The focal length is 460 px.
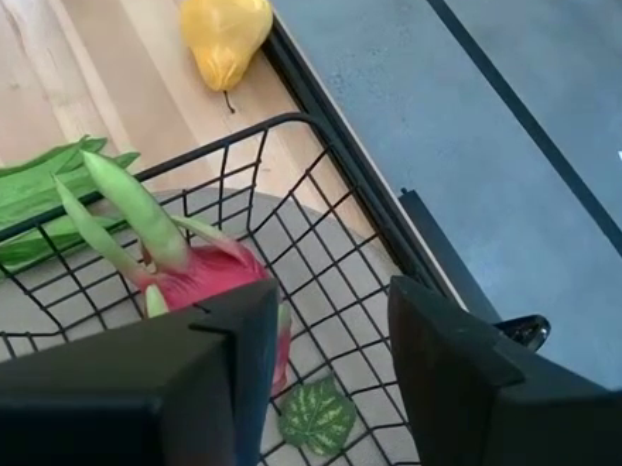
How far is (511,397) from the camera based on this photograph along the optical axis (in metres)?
0.059

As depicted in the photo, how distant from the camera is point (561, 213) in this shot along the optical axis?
5.094ft

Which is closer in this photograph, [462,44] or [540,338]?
[540,338]

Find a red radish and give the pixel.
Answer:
[207, 284]

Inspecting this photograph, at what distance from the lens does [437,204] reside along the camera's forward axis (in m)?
1.422

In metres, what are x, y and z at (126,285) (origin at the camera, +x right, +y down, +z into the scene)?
(-0.133, 0.038, 0.319)

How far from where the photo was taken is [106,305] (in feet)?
1.034

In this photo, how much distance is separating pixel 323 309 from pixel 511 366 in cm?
29.7

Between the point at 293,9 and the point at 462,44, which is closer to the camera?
the point at 293,9

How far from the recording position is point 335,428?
323 mm

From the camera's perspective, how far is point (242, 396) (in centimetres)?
7.4

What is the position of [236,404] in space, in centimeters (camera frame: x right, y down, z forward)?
(-1.2, 2.7, 7.1)

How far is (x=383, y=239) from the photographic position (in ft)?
1.298

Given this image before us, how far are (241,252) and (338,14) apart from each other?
155.2cm

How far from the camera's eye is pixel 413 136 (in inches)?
58.70

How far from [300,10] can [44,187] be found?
1.464m

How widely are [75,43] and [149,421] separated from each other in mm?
434

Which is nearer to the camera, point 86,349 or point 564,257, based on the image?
point 86,349
